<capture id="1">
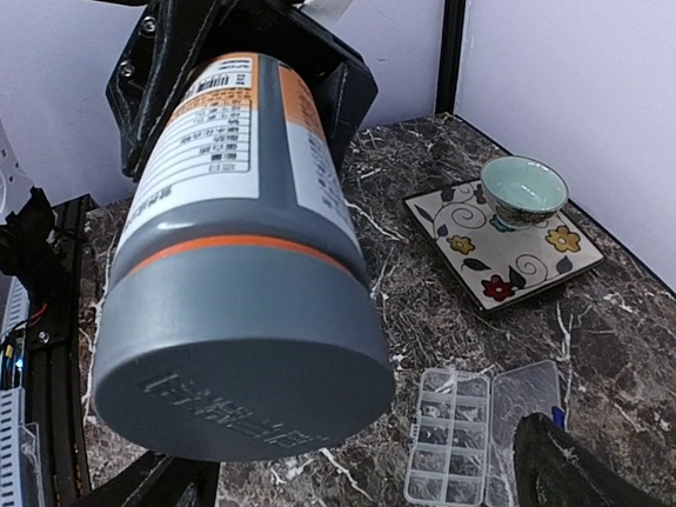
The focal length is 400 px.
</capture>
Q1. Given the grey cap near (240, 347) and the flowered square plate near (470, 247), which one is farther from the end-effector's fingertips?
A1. flowered square plate

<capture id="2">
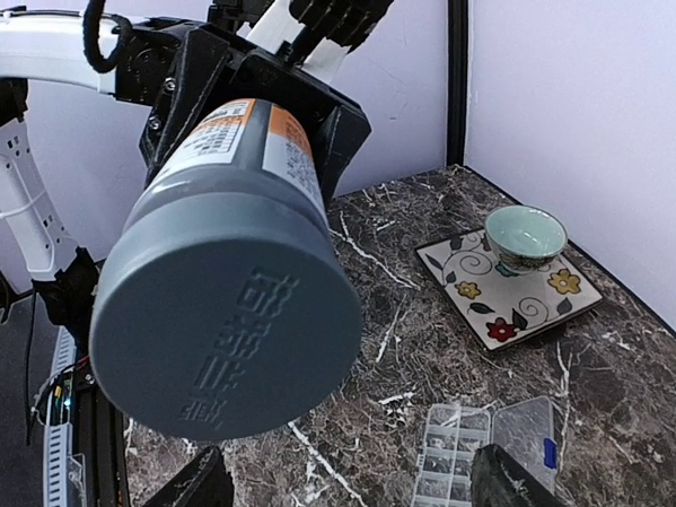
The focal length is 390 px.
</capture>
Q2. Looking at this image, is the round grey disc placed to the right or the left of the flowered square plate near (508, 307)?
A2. left

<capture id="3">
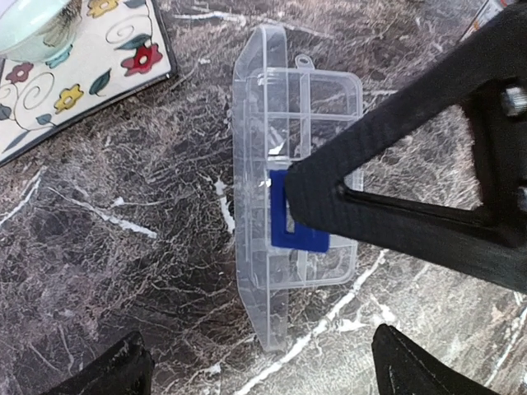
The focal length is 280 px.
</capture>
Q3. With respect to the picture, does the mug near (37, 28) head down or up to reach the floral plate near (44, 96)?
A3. down

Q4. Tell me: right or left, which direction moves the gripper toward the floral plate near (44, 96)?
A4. left

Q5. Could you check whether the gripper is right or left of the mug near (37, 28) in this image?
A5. right

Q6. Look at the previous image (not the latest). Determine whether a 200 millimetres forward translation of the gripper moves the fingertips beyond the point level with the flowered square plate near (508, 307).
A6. no

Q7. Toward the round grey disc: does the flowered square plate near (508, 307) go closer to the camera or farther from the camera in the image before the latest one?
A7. closer

